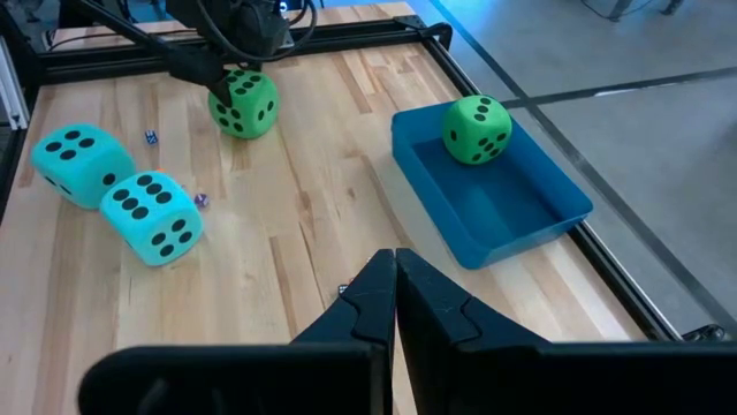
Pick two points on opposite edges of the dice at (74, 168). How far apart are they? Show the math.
Physical size: about 9.5 cm
Endpoints: (54, 188), (111, 134)
Size in the image = sqrt((111 - 54)^2 + (188 - 134)^2) = 79 px
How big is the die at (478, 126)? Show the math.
Physical size: about 10.2 cm
Endpoints: (451, 154), (500, 105)
Size in the image = sqrt((500 - 451)^2 + (154 - 105)^2) = 69 px
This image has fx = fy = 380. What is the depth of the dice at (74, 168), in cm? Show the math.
Distance = focal length * physical size / size in the image = 380 * 9.5 / 79 = 45.7 cm
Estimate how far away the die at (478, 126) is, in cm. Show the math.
Distance = focal length * physical size / size in the image = 380 * 10.2 / 69 = 56.2 cm
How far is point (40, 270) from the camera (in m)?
0.439
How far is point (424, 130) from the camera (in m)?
0.609
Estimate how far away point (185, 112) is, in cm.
62.9
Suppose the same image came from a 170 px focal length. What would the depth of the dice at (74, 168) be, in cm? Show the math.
Distance = focal length * physical size / size in the image = 170 * 9.5 / 79 = 20.4 cm
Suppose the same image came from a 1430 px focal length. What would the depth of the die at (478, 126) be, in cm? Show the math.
Distance = focal length * physical size / size in the image = 1430 * 10.2 / 69 = 211.4 cm
